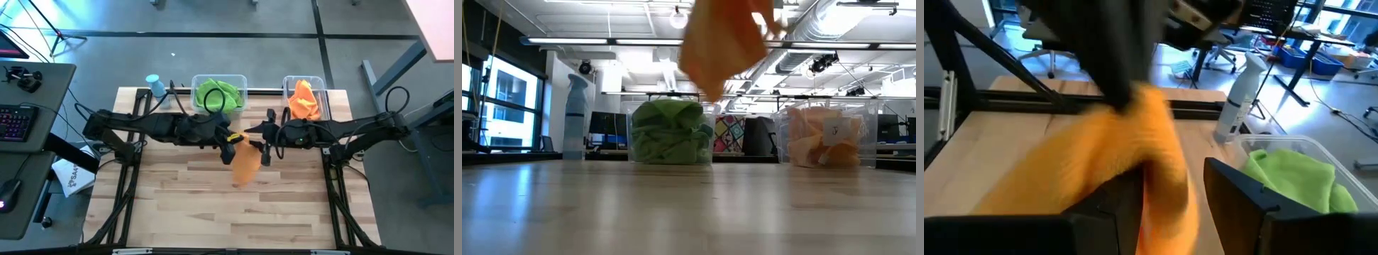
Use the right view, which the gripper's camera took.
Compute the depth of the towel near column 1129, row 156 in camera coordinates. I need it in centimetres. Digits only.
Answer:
8.7
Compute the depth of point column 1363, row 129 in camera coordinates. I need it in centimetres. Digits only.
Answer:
268.9
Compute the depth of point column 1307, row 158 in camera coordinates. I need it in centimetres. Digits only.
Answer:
40.0
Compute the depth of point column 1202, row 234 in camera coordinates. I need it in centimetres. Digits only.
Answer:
42.1
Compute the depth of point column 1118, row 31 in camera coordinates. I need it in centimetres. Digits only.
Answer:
8.2
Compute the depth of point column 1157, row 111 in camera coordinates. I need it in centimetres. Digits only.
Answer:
8.9
